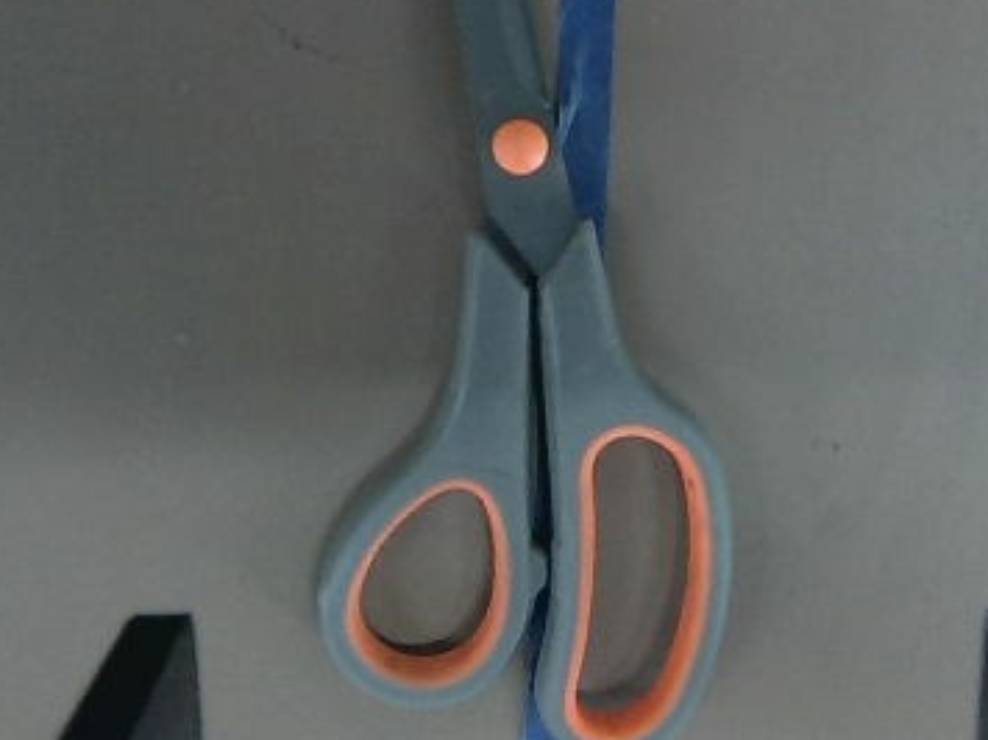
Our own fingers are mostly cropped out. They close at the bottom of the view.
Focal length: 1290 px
What's the spacing between the jaw tips and the scissors at <544, 390>? In centimeters, please.
=> 8.6 cm
